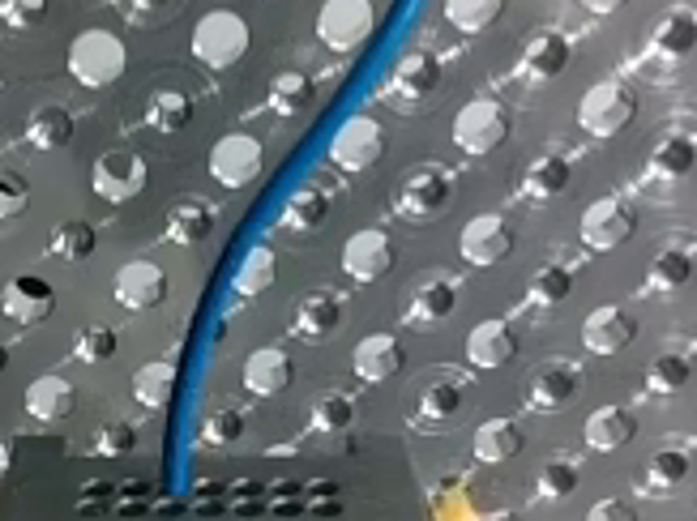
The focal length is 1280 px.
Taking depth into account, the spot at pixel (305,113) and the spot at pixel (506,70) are 3.3 centimetres apart.
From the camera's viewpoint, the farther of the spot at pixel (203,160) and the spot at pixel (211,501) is the spot at pixel (203,160).
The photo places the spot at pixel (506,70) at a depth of 21.4 centimetres.
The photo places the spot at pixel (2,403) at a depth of 22.8 centimetres.
